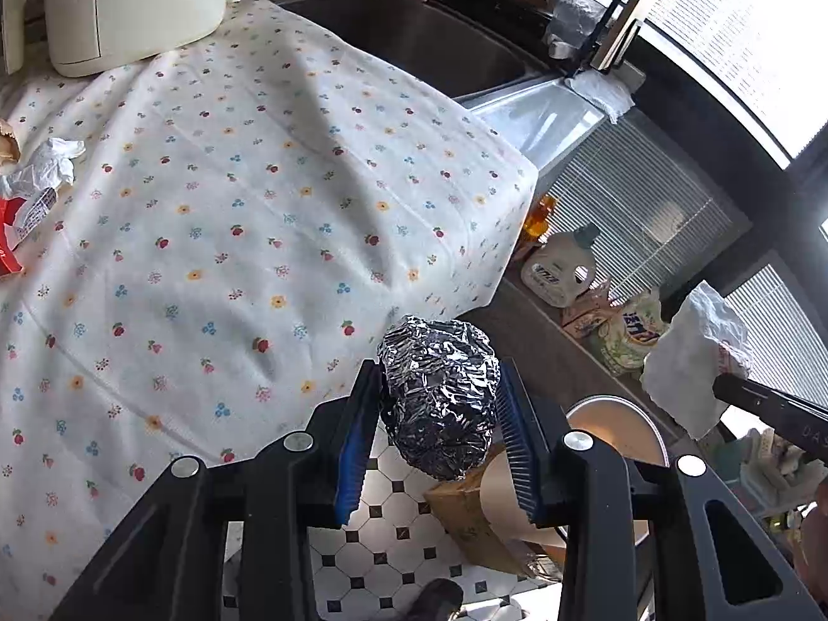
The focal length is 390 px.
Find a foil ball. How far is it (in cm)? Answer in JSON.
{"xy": [439, 395], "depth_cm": 9.6}
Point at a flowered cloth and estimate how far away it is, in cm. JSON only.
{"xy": [235, 222], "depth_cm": 20.2}
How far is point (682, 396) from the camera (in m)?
0.217
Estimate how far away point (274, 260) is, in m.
0.198
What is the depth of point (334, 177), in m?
0.239
